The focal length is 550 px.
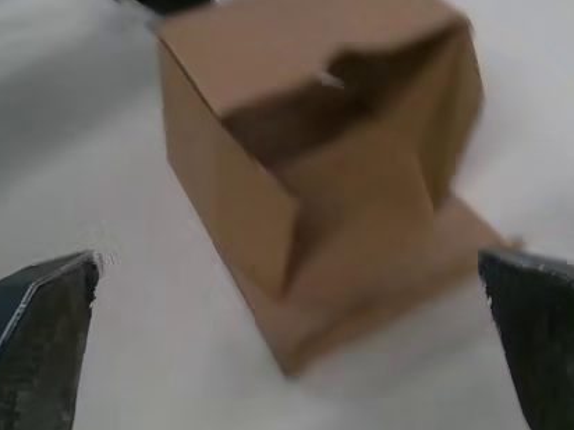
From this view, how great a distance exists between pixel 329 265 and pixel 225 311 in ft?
0.150

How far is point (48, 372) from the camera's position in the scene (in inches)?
2.89

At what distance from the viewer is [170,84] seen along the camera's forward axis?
0.232 m

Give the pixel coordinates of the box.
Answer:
[332,145]

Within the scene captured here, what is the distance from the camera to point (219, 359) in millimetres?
200

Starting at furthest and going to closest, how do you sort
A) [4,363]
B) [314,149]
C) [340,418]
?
[314,149], [340,418], [4,363]

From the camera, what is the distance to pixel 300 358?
19.7 cm

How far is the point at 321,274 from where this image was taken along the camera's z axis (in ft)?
0.714

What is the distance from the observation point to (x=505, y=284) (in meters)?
0.095

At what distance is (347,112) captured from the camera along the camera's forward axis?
0.270 m

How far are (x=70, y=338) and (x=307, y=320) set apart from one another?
0.131 meters

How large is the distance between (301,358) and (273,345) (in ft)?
0.039

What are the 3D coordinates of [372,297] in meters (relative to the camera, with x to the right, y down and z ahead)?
(0.033, 0.032, 0.210)

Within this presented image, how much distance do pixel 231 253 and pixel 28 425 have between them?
0.524 ft

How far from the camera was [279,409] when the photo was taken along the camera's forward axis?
185mm

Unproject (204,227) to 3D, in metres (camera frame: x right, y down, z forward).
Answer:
(-0.037, 0.006, 0.244)

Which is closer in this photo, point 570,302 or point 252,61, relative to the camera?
point 570,302

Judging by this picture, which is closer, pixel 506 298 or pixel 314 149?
pixel 506 298
